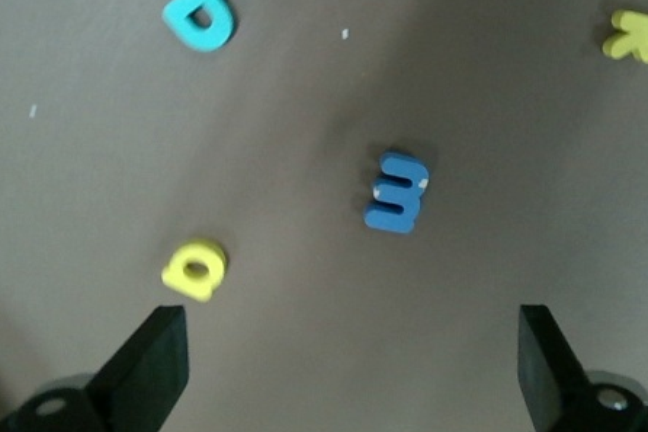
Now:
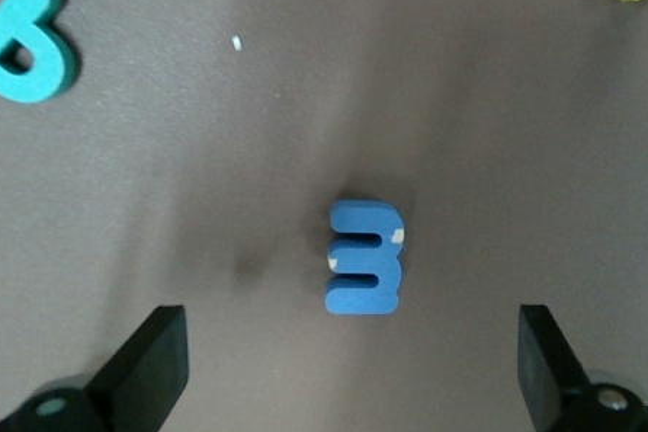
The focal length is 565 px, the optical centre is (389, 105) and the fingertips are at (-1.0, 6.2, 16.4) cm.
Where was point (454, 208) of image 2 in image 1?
[462, 171]
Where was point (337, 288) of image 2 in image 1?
[375, 210]
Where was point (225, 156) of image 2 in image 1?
[321, 107]
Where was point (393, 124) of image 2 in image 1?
[435, 108]
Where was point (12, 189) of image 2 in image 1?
[178, 105]
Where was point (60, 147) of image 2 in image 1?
[217, 81]
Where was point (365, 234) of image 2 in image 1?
[402, 178]
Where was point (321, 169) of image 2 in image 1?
[381, 129]
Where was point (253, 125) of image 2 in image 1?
[343, 90]
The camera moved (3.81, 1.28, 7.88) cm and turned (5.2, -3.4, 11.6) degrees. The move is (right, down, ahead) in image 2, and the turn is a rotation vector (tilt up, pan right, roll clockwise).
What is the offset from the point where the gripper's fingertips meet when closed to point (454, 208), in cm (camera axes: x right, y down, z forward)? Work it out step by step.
In image 1: (462, 171)
Lens distortion: small
Without the rotation = (462, 171) rotated by (-5.2, 3.4, -11.6) degrees = (515, 204)
Shift in x = 515 - 454 = 61 px
Pixels from centre = 515 - 389 = 126 px
Depth = (focal length * move right - pixels from centre * move ahead) / shift = (565 * 3.81 - 126 * 7.88) / 61 = (2152.65 - 992.88) / 61 = 1159.77 / 61 = 19.0 cm
Right of the camera = (x - centre x) * depth / focal length = (454 - 389) * 19.0 / 565 = 2.2 cm
Down from the camera = (y - centre y) * depth / focal length = (208 - 105) * 19.0 / 565 = 3.5 cm
From the fingertips = (right, down, depth) - fingertips = (2.2, 3.5, 19.0) - (-1.0, 6.2, 16.4) = (3.2, -2.7, 2.6) cm
Between the fingers? no
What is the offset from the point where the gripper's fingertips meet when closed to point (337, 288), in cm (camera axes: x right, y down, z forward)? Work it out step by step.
In image 1: (375, 210)
Lens distortion: small
Without the rotation = (375, 210) rotated by (-5.2, 3.4, -11.6) degrees = (436, 261)
Shift in x = 436 - 337 = 99 px
Pixels from centre = 436 - 389 = 47 px
Depth = (focal length * move right - pixels from centre * move ahead) / shift = (565 * 3.81 - 47 * 7.88) / 99 = (2152.65 - 370.36) / 99 = 1782.29 / 99 = 18.0 cm
Right of the camera = (x - centre x) * depth / focal length = (337 - 389) * 18.0 / 565 = -1.7 cm
Down from the camera = (y - centre y) * depth / focal length = (288 - 105) * 18.0 / 565 = 5.8 cm
From the fingertips = (right, down, depth) - fingertips = (-1.7, 5.8, 18.0) - (-1.0, 6.2, 16.4) = (-0.7, -0.4, 1.6) cm
Between the fingers? no
